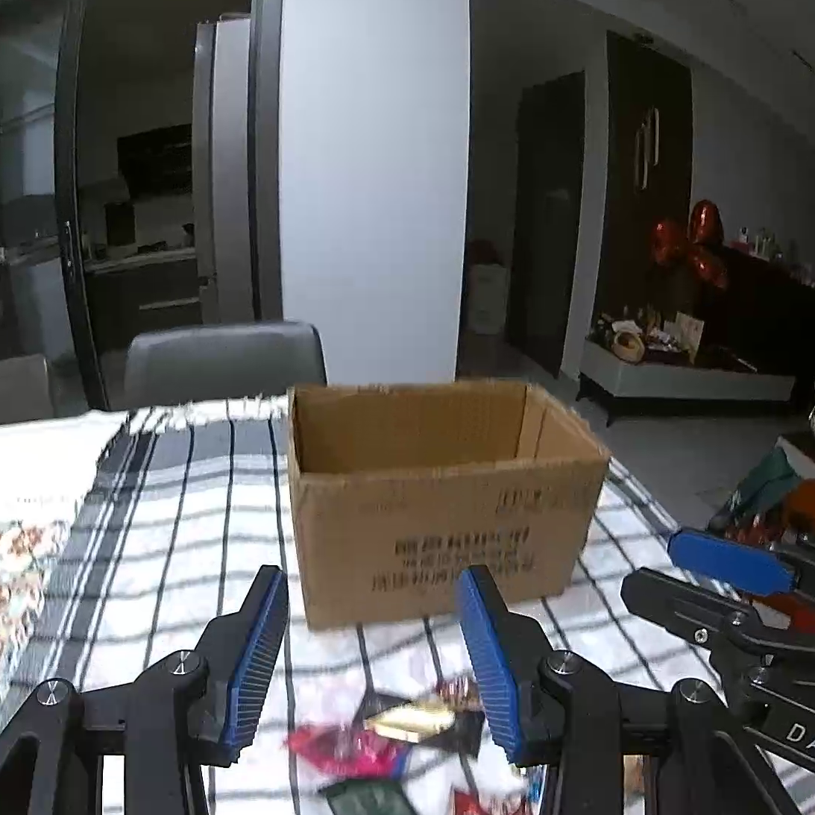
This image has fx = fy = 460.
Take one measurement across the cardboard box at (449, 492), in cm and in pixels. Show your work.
True size: about 19.9 cm
Edges: (445, 385), (454, 609)
Size in pixels = sqrt((454 - 445)^2 + (609 - 385)^2) = 224 px
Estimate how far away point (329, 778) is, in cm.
24.1
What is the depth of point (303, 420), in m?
0.407
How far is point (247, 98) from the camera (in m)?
1.081
